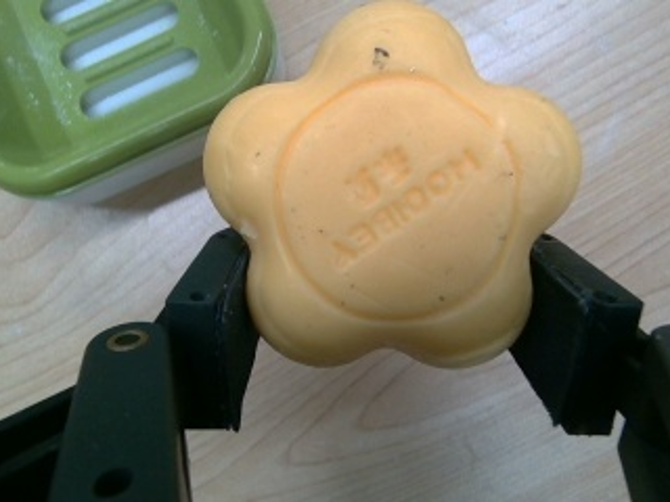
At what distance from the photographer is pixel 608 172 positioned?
0.506 feet

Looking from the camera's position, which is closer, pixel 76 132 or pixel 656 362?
pixel 656 362

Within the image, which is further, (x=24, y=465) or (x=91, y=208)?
(x=91, y=208)

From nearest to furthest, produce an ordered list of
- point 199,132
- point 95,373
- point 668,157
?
point 95,373 → point 199,132 → point 668,157

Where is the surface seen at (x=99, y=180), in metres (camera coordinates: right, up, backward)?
(-0.068, 0.020, -0.131)

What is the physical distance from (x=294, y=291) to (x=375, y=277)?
12mm

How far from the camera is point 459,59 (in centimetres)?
6.5

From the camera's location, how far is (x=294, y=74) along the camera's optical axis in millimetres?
158

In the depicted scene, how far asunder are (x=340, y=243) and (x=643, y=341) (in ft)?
0.16

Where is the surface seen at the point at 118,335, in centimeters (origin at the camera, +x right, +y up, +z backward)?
(-3.2, -1.3, -6.7)

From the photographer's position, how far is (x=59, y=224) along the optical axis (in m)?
0.16

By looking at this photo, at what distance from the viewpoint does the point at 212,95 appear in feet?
0.40

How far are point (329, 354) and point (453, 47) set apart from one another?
49 mm

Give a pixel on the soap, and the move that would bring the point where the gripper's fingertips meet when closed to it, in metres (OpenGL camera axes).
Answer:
[392, 187], offset (-0.002, 0.011, 0.051)

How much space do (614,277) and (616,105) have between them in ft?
0.19

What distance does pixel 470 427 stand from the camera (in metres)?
0.16

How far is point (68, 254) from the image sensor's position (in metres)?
0.16

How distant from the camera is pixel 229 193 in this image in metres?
0.06
